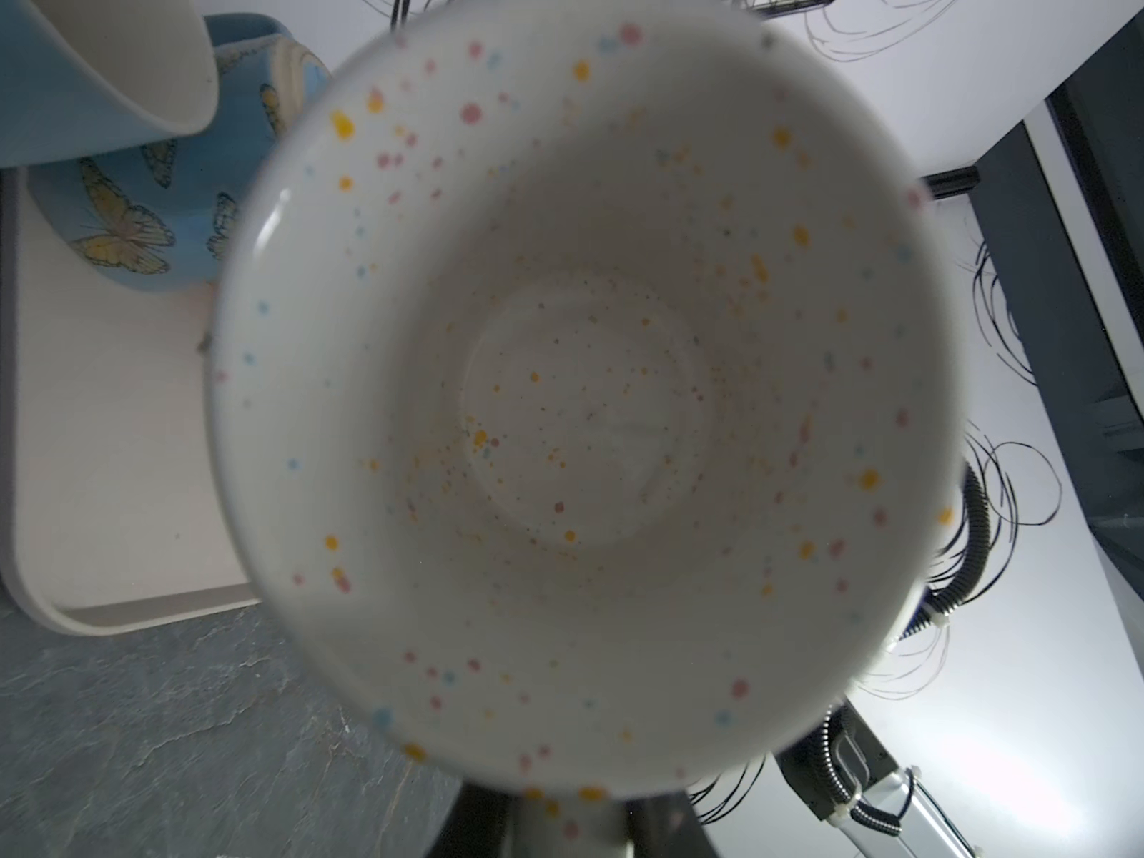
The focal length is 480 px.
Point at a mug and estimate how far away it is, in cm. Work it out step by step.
Location: (141, 206)
Endpoints: (82, 258), (317, 60)
Apparent size = √((317 - 82)² + (258 - 60)²) = 307 px
Actual size ≈ 13.2 cm
Depth = focal length × actual size / apparent size = 480 × 13.2 / 307 = 20.6 cm
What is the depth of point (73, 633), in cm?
17.3
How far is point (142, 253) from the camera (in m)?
0.216
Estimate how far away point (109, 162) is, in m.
0.196
